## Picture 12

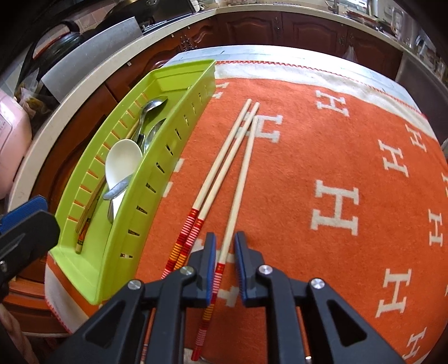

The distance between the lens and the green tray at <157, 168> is 139 mm.
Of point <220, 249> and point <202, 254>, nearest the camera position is point <202, 254>.
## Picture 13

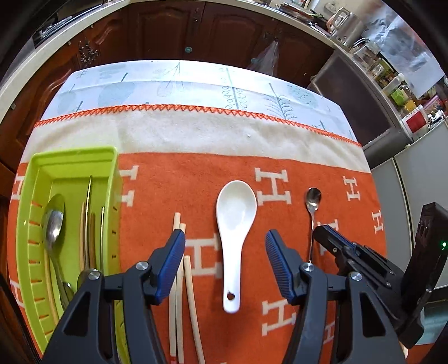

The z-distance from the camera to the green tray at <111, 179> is 110 mm.
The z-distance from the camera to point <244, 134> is 211 mm.
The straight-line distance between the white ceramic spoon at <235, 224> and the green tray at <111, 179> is 115 mm.
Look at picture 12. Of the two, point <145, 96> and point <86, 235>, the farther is point <145, 96>.
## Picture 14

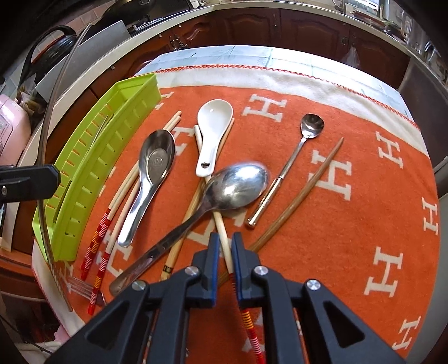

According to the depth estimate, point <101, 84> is 310 mm from the camera.
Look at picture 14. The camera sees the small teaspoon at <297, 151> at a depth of 150 mm.
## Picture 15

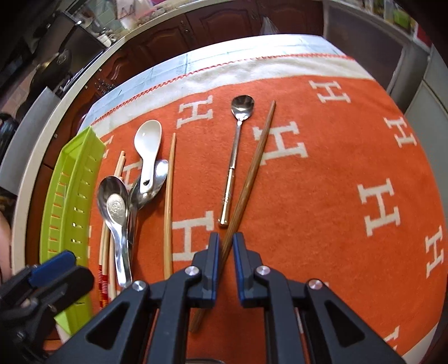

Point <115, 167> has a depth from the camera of 197 mm.
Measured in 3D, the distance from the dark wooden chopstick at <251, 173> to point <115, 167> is 182 mm.
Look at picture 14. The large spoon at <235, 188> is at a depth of 139 mm.
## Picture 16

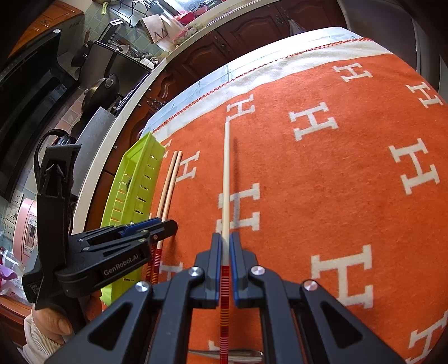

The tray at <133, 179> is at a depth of 233 mm.
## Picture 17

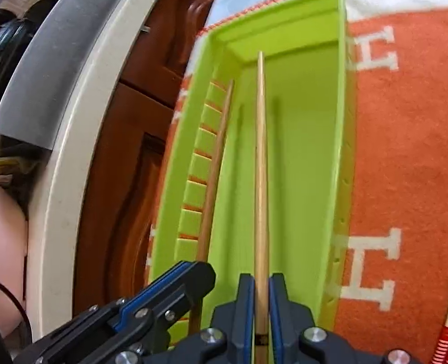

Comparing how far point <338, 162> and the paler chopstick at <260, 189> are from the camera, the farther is the paler chopstick at <260, 189>.
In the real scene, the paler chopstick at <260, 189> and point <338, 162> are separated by 44 mm, point to point.
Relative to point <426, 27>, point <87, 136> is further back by 137 mm.
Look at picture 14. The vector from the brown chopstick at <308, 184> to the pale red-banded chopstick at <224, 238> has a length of 84 mm.
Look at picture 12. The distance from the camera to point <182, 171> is 164 mm.
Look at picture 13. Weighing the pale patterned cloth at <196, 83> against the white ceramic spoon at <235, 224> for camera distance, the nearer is the white ceramic spoon.
